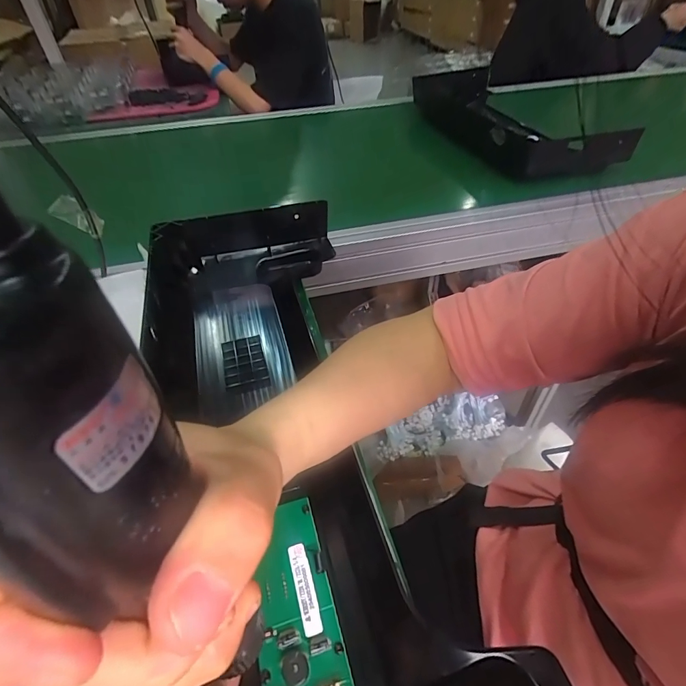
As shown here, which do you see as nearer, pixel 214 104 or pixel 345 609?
pixel 345 609

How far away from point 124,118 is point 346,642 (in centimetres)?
124.0

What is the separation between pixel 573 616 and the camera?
31.7 centimetres

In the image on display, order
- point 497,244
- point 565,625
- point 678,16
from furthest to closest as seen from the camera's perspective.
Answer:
point 678,16 > point 497,244 > point 565,625

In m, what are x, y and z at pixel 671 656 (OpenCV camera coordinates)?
(0.175, 0.167, 0.212)

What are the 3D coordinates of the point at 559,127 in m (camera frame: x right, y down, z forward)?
(0.682, -0.680, 1.258)

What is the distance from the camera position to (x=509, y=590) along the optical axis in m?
0.366

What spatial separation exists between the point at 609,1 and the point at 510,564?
2.354 metres

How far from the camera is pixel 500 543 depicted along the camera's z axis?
0.402 metres

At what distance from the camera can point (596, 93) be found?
1.238m

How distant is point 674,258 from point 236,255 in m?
0.414

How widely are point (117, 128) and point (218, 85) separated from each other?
37.6 cm

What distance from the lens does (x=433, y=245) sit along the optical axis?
0.591m

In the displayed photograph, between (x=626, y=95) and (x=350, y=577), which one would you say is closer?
(x=350, y=577)

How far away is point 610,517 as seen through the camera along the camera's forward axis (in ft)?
0.830

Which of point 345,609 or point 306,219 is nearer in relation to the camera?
point 345,609

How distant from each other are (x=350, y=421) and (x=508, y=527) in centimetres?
27.3

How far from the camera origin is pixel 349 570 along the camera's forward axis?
0.805 ft

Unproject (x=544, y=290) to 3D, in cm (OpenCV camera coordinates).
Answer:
(13.8, -3.6, 27.4)

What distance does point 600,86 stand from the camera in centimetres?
123.6

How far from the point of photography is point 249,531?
0.098 meters

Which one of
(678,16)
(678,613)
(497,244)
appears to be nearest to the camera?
(678,613)

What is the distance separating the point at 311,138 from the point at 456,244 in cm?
60.8
